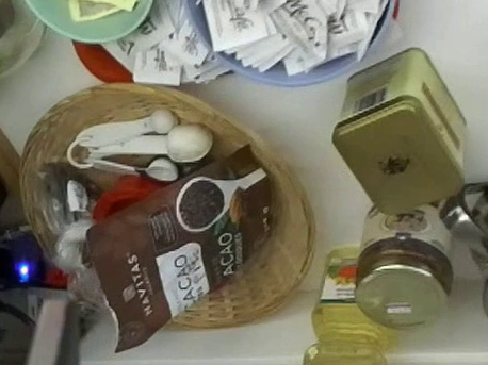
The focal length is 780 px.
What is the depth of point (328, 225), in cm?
75.2
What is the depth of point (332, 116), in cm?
67.5
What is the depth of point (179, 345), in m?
0.86
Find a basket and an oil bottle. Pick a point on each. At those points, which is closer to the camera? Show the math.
Basket: pixel (265, 283), depth ≈ 77.2 cm
Oil bottle: pixel (346, 358), depth ≈ 68.6 cm
Depths: 68.6 < 77.2
Answer: oil bottle
